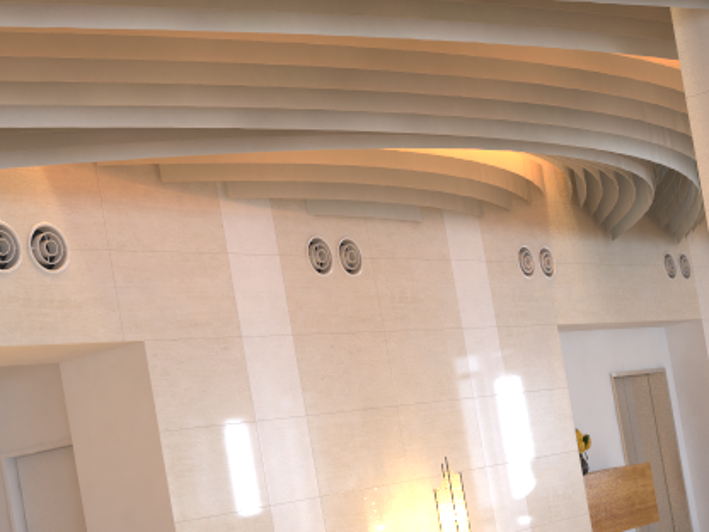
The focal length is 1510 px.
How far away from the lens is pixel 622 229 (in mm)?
16087

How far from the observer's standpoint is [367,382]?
41.6 ft

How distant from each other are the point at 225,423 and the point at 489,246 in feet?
14.1

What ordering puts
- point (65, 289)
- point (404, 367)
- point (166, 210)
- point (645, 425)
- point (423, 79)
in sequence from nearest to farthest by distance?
point (423, 79) → point (65, 289) → point (166, 210) → point (404, 367) → point (645, 425)

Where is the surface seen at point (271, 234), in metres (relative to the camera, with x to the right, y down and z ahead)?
(-0.65, -0.24, 12.13)

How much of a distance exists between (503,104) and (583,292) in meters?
6.03

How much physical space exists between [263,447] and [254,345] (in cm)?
79

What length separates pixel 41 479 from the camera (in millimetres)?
11896

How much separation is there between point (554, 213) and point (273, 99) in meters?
7.29

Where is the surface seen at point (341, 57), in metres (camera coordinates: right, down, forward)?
(-0.07, -1.20, 8.98)

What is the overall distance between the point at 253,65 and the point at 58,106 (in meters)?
1.12

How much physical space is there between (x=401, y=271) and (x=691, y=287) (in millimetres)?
5890

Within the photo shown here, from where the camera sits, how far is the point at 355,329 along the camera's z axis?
41.7 ft

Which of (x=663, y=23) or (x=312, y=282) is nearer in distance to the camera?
(x=663, y=23)

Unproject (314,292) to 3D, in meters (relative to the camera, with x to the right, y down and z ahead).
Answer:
(-0.32, 0.22, 12.39)

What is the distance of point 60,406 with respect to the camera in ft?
38.1

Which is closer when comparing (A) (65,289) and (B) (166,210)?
(A) (65,289)

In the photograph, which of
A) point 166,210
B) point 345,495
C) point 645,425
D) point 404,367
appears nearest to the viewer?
point 166,210

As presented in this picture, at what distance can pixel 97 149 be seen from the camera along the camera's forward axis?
9.23m

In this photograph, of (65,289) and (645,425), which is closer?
(65,289)

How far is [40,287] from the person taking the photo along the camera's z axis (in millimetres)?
10168

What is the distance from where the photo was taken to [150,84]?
8522 millimetres

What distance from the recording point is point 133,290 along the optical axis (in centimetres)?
1082
